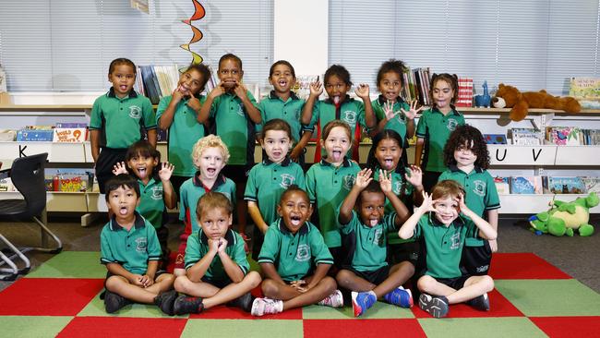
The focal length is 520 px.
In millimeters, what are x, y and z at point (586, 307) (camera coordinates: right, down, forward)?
(1482, 718, 2711)

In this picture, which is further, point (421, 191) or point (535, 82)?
point (535, 82)

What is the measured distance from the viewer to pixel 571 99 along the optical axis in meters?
4.43

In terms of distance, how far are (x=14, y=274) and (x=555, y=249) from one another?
3628 mm

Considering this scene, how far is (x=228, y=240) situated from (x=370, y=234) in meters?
0.74

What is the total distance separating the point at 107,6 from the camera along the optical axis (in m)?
4.67

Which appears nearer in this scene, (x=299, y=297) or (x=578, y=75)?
(x=299, y=297)

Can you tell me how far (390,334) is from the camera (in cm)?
238

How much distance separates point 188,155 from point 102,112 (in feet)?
2.31

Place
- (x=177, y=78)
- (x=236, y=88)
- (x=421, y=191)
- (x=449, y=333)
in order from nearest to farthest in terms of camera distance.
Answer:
(x=449, y=333) < (x=421, y=191) < (x=236, y=88) < (x=177, y=78)

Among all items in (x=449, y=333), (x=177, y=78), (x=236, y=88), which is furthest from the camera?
(x=177, y=78)

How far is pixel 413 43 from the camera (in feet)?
15.6

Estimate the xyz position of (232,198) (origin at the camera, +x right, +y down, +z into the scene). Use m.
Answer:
(-0.40, 0.17, 3.10)

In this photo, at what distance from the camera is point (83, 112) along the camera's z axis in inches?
183

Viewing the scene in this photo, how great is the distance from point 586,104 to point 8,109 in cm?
499

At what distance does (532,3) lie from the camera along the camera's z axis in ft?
15.6

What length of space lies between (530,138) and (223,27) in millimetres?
2862

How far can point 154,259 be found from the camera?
9.20 ft

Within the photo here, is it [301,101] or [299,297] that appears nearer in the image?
[299,297]

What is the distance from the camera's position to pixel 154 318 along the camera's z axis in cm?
254

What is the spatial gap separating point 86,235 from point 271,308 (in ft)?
7.23

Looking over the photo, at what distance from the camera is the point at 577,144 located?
4570mm

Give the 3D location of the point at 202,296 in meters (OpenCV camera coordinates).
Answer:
(-0.49, 0.64, 2.61)
